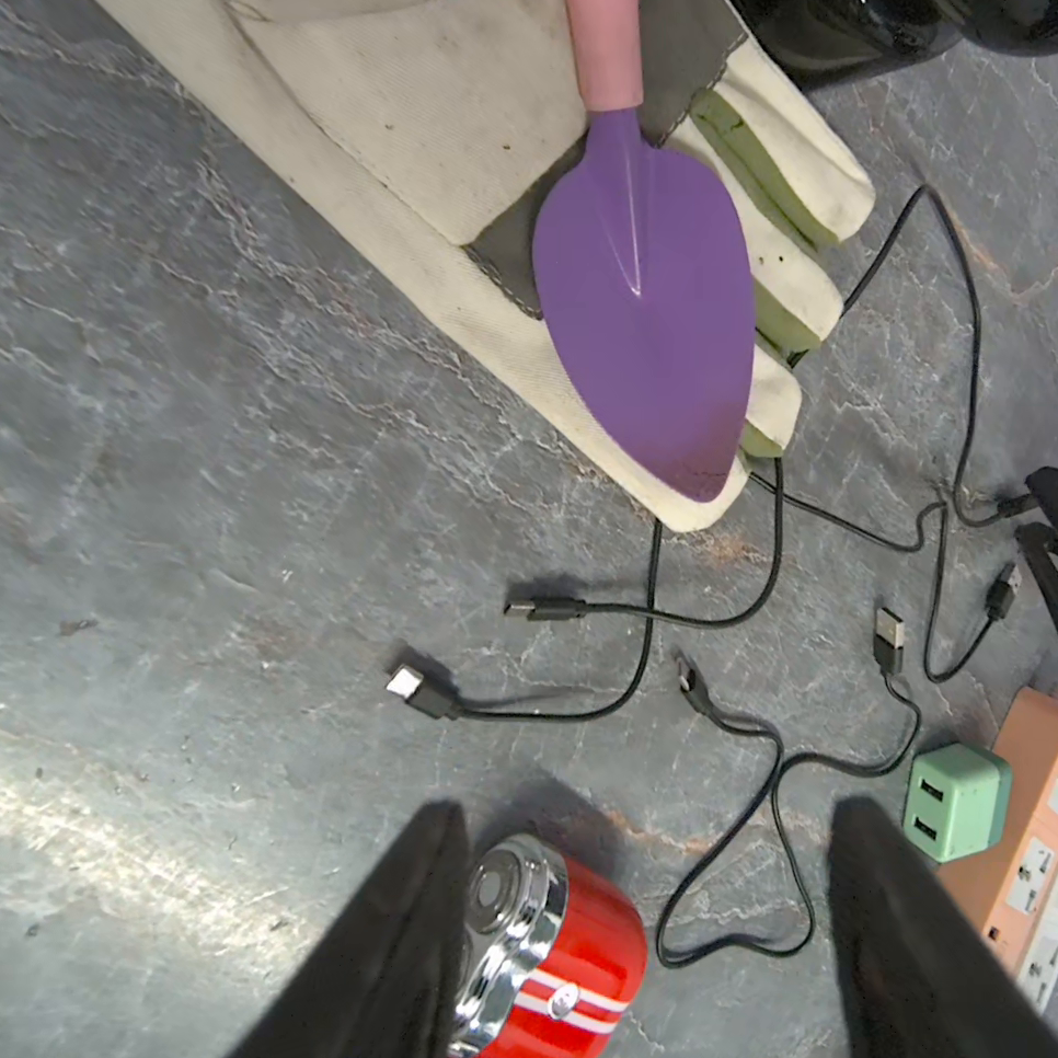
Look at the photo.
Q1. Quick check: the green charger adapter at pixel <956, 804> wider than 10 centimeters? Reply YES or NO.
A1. NO

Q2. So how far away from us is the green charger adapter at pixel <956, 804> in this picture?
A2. 34.3 centimeters

